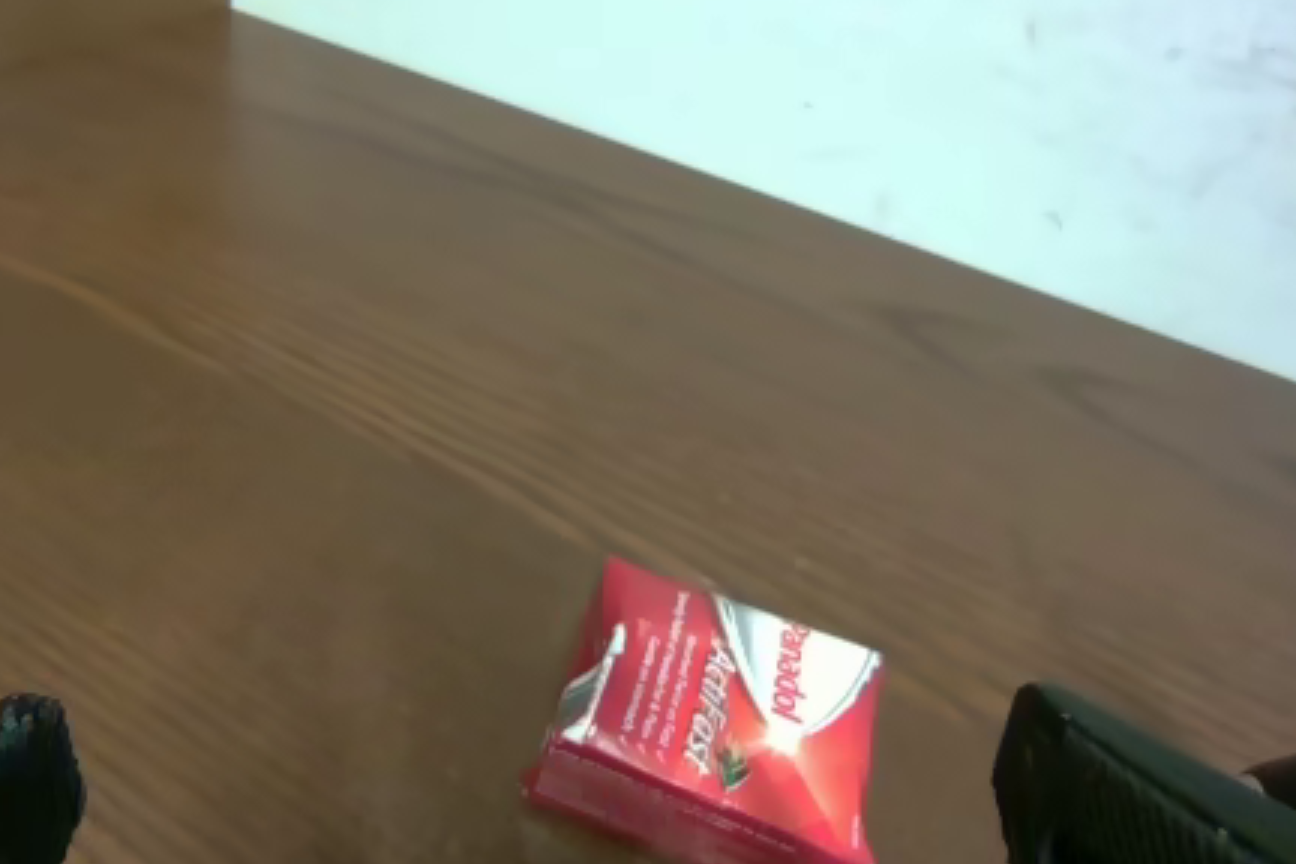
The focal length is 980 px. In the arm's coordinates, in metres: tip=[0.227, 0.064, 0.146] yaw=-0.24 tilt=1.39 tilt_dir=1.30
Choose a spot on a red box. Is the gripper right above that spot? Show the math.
Red box: at (709, 739)
Spot straight below the gripper: below the image
Error right in the image: about 0.073 m
Error up in the image: about 0.091 m
Image right, in the arm's axes = (cos(yaw), sin(yaw)) = (cos(-0.24), sin(-0.24)) = (0.971, -0.238)
Image up, in the arm's axes = (-sin(yaw), cos(yaw)) = (0.238, 0.971)
Move = error right * image right + error up * image up = 0.073 * (0.971, -0.238) + 0.091 * (0.238, 0.971) = (0.093, 0.071) m
Target = tip + move = (0.227, 0.064) + (0.093, 0.071) = (0.320, 0.135) m
Distance to move = sqrt(0.093^2 + 0.071^2) = 0.117 m
Lined up (within 0.02 m)? 0.117 >= 0.02, so no
